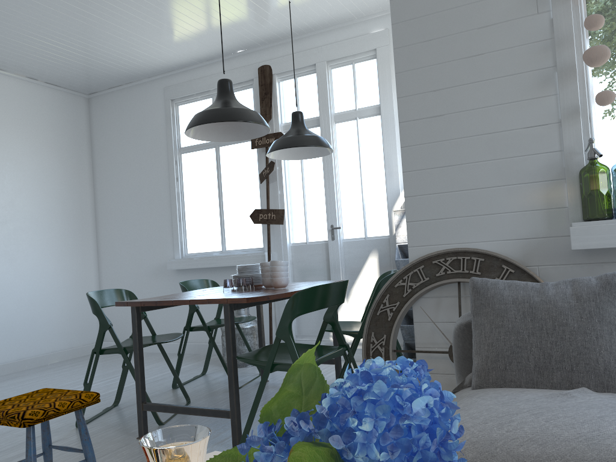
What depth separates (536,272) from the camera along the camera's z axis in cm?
283

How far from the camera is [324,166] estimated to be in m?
5.97

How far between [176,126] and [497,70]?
4.96m

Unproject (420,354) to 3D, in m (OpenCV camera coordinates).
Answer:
(0.66, 0.67, 3.12)

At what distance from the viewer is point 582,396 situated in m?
2.01

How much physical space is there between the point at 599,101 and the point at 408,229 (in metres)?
1.17

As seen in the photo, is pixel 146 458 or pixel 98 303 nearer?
pixel 146 458

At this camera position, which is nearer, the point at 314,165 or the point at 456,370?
the point at 456,370

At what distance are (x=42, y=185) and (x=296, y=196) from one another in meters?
3.39

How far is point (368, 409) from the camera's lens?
39cm

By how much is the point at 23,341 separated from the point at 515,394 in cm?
621

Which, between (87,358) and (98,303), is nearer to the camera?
(98,303)

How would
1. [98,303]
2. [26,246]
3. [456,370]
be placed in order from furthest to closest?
[26,246]
[98,303]
[456,370]

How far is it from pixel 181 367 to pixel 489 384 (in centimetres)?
437

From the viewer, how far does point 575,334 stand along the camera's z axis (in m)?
2.16

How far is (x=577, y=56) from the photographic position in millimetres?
2756

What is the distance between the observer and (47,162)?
276 inches

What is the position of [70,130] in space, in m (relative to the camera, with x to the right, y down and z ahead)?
(-3.29, -1.52, 7.37)

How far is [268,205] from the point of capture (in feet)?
20.1

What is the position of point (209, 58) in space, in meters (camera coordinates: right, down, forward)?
(-1.22, -2.26, 6.60)

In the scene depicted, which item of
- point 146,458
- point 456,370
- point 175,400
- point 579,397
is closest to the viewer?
point 146,458

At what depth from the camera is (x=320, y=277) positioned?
6074 mm

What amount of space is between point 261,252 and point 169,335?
2.04m
